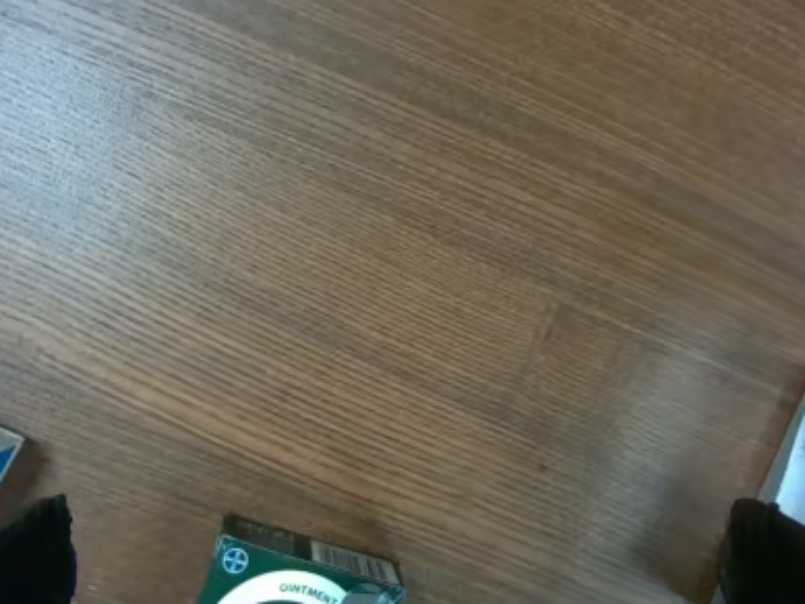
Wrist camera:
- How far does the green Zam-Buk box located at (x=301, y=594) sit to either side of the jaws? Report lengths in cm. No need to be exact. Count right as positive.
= -3
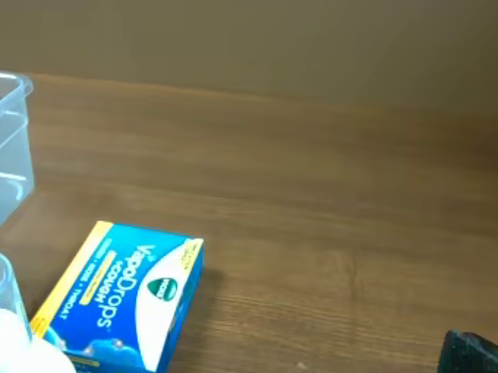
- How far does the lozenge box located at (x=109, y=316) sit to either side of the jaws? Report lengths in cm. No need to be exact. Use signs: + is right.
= -7
